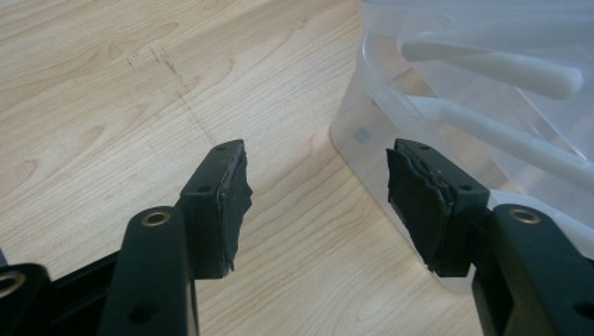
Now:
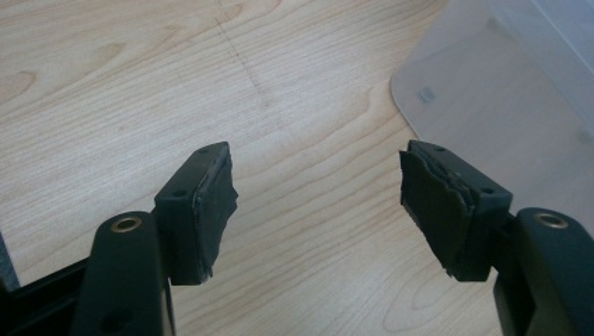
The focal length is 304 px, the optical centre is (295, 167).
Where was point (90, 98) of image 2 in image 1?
[81, 176]
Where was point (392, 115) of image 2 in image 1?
[333, 156]
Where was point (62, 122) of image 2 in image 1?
[60, 199]
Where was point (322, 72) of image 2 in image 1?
[271, 126]
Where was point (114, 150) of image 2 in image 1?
[103, 217]
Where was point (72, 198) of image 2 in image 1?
[73, 260]
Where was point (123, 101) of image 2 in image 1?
[108, 174]
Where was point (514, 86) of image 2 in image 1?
hidden
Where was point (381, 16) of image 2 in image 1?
[321, 67]
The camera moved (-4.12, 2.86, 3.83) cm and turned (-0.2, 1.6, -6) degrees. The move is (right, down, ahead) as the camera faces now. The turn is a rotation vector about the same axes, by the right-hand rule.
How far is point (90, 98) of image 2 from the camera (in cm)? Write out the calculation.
Match in image 1: (81, 176)
Lens distortion: small
With the camera's turn undone = (81, 176) rotated by (0.2, -1.6, 6) degrees = (68, 152)
Disparity in y = 152 - 98 = 54 px
Pixels from centre = 152 - 167 = -15 px
Depth = (focal length * move down - pixels from centre * move ahead) / disparity = (304 * 2.86 - (-15) * 3.83) / 54 = (869.44 - (-57.45)) / 54 = 926.89 / 54 = 17.2 cm
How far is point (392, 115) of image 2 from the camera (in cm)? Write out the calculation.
Match in image 1: (333, 156)
Lens distortion: small
With the camera's turn undone = (333, 156) rotated by (0.2, -1.6, 6) degrees = (325, 159)
Disparity in x = 325 - 392 = -67 px
Pixels from centre = 325 - 295 = 30 px
Depth = (focal length * move right - pixels from centre * move ahead) / disparity = (304 * (-4.12) - 30 * 3.83) / (-67) = (-1252.48 - 114.9) / (-67) = -1367.38 / (-67) = 20.4 cm
